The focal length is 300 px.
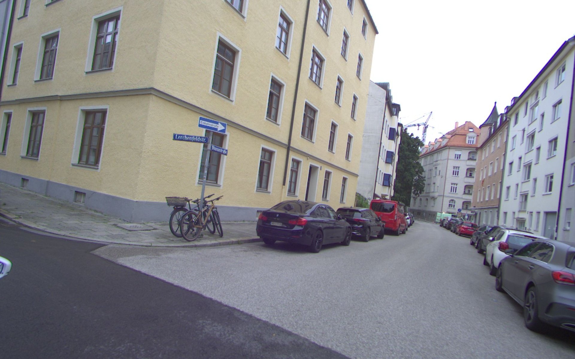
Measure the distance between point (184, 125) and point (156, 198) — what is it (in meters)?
2.53

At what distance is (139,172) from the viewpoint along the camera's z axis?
8868 millimetres

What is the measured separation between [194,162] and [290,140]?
21.0 feet

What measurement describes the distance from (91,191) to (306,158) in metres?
11.0

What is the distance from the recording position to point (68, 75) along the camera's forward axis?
11.6 metres

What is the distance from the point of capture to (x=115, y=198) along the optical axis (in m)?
9.21

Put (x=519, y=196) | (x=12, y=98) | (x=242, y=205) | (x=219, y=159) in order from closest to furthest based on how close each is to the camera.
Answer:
1. (x=219, y=159)
2. (x=242, y=205)
3. (x=12, y=98)
4. (x=519, y=196)

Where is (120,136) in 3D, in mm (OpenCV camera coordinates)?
(-5400, -1565, 9487)

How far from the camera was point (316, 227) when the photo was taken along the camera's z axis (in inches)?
331

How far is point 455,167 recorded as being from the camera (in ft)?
235

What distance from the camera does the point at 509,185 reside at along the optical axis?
32.6 m

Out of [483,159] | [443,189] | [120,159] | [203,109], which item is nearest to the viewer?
[120,159]

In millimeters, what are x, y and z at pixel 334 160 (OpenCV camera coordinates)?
(3319, -1894, 21457)

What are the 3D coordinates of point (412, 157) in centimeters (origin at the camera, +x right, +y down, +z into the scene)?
(3302, -775, 7908)

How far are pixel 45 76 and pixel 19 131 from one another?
106 inches

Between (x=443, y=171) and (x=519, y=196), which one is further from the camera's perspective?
(x=443, y=171)

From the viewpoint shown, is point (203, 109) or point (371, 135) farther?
point (371, 135)

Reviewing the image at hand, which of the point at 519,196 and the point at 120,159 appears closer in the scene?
the point at 120,159

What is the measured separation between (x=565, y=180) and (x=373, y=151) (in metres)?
18.7

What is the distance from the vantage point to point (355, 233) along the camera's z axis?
12699 mm

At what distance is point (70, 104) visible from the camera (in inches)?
446

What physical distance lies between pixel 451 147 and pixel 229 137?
73.3 metres

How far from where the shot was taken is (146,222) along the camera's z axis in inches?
357
